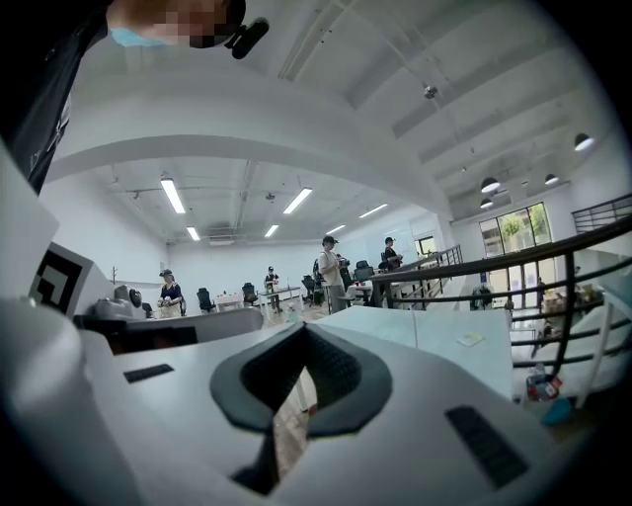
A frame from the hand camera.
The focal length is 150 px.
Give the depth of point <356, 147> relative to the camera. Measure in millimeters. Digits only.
1524

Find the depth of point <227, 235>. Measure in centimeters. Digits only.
533.1

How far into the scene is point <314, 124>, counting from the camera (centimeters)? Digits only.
123.7

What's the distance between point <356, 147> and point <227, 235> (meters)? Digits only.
5.367

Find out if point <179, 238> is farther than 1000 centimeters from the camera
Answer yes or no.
No.

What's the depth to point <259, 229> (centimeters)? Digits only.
591.3

